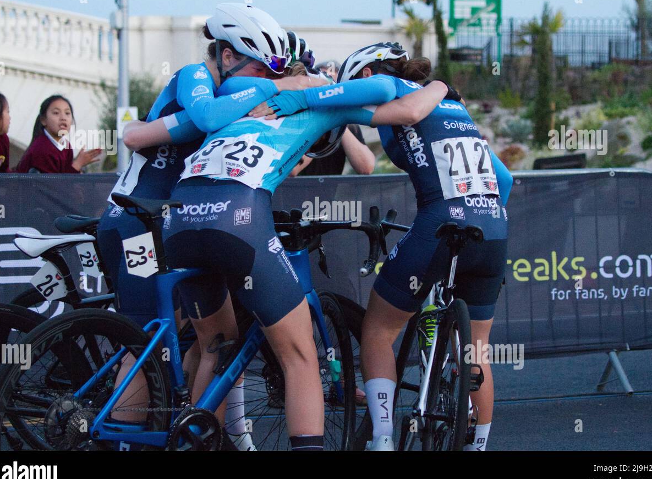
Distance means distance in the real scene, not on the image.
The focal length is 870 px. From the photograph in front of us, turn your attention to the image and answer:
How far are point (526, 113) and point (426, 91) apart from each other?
29582 mm

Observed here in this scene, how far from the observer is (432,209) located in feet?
12.4

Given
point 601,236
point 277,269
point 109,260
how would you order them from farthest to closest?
1. point 601,236
2. point 109,260
3. point 277,269

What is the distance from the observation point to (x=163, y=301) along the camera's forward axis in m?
3.44

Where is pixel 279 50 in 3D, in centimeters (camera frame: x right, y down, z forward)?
(-20, -80, 364)

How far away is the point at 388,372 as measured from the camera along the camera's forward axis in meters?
3.97

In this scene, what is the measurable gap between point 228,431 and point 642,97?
2978 cm

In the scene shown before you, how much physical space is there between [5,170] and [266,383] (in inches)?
135

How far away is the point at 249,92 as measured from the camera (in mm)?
3460

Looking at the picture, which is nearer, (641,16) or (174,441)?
(174,441)

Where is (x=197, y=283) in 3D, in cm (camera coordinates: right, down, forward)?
(-54, 18, 361)

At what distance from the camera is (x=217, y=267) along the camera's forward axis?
337 centimetres

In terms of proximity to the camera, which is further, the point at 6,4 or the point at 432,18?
the point at 432,18

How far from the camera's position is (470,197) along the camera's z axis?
379cm

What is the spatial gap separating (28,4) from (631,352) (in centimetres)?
2576

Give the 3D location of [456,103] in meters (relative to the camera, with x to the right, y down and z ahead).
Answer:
(0.60, -0.62, 3.95)

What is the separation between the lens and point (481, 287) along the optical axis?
394 centimetres

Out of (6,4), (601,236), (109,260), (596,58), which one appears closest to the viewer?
(109,260)

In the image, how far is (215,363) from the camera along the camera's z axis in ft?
12.2

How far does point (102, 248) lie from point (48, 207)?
1.97 meters

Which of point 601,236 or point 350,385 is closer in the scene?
point 350,385

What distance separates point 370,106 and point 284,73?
0.45 m

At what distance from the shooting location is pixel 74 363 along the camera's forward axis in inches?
134
